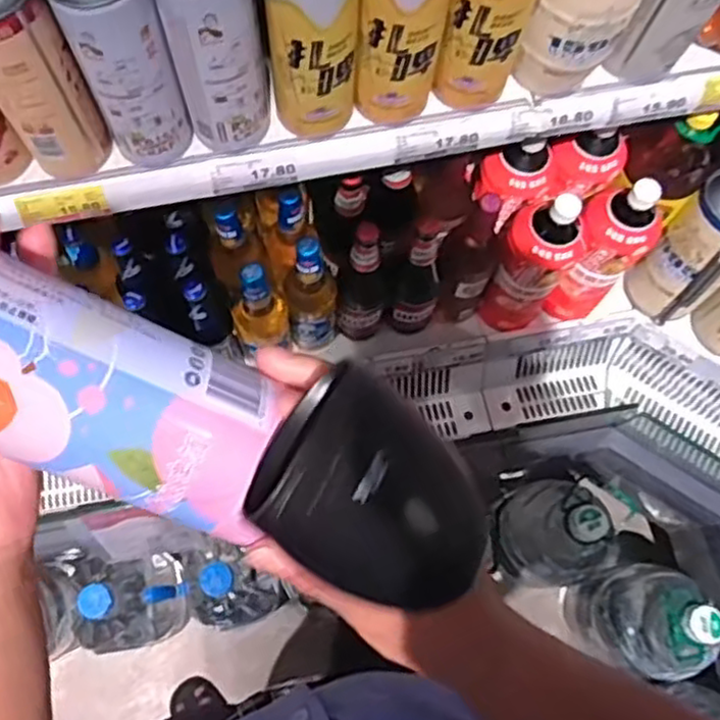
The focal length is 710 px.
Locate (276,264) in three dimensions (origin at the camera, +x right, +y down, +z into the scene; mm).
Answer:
(-112, -129, 947)

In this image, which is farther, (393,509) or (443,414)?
(443,414)

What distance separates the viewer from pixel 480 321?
3.569 feet

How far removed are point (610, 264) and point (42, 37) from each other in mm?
691

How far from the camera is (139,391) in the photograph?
9.52 inches

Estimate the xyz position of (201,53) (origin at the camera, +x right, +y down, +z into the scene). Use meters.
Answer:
(-0.129, -0.250, 0.560)

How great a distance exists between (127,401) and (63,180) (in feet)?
1.728

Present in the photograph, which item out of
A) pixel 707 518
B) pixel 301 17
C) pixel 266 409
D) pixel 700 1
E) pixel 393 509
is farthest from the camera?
pixel 707 518

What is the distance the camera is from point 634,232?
2.833ft

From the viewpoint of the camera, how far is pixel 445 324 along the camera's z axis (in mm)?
1045

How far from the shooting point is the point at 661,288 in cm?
102.7

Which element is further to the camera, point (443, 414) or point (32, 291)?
point (443, 414)

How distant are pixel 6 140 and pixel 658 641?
3.419 feet

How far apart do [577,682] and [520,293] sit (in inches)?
25.52

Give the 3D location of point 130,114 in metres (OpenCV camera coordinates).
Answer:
(-0.205, -0.219, 0.609)

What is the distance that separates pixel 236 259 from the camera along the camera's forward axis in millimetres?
914

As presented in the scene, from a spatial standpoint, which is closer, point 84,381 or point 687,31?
point 84,381

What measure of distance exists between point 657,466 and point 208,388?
98.8 centimetres

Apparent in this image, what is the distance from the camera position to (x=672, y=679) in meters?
1.095

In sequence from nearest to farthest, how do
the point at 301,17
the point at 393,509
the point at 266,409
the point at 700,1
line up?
the point at 393,509 → the point at 266,409 → the point at 301,17 → the point at 700,1

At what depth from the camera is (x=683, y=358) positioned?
3.557ft

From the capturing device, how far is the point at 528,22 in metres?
0.650

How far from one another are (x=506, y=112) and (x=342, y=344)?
427 millimetres
